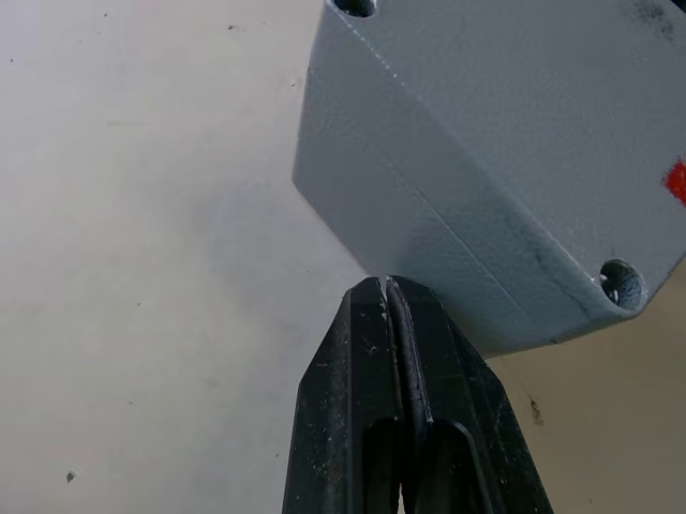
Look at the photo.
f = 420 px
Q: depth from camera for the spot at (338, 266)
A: 111 mm
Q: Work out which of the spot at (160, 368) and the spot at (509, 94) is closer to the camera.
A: the spot at (509, 94)
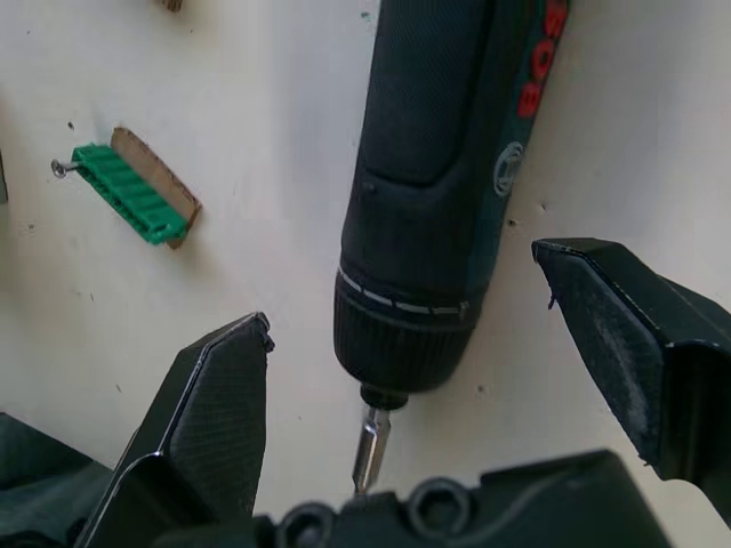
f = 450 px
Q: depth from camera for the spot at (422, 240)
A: 114 mm
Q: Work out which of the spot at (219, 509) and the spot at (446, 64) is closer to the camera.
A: the spot at (219, 509)
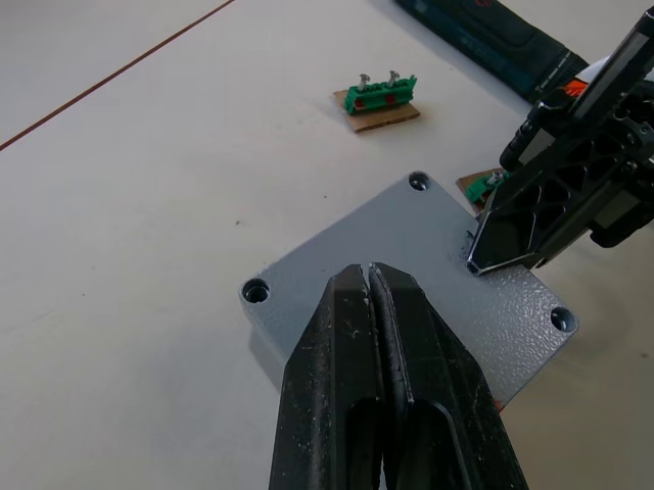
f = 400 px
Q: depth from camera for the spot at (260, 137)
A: 214 mm
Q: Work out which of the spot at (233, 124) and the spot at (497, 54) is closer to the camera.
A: the spot at (233, 124)
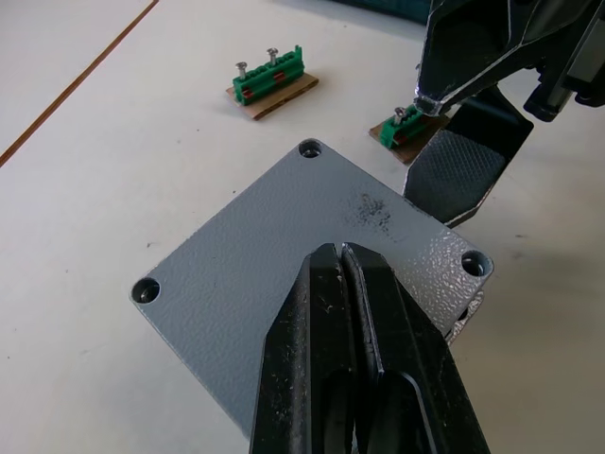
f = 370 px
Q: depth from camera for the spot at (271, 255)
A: 111 mm
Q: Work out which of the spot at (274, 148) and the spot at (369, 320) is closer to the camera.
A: the spot at (369, 320)
